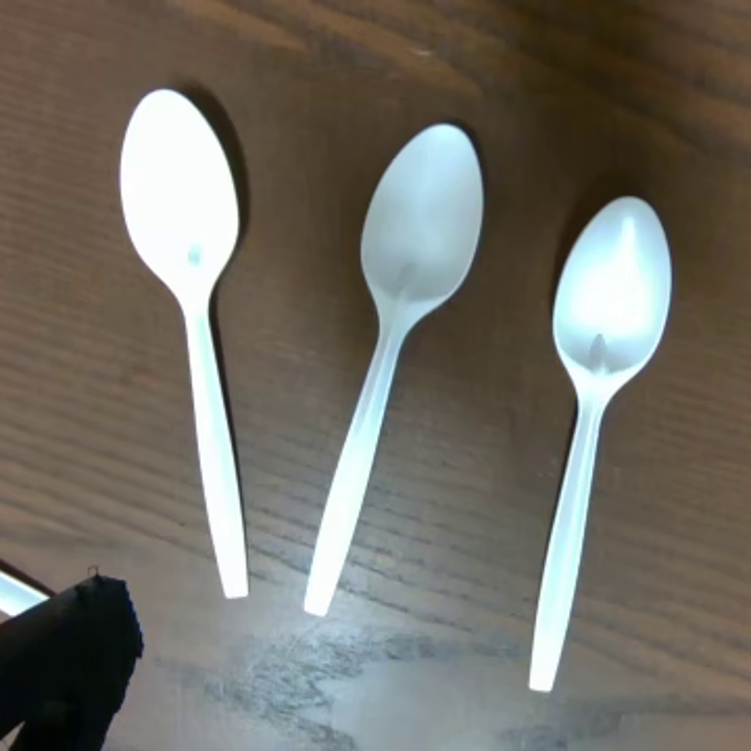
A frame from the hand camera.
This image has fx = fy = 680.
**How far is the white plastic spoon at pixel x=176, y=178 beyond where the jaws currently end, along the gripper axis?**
Looks like 157 millimetres.

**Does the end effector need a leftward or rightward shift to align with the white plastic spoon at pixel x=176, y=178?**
Looks like left.

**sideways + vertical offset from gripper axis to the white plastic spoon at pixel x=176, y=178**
It's 87 millimetres to the left and 33 millimetres up.

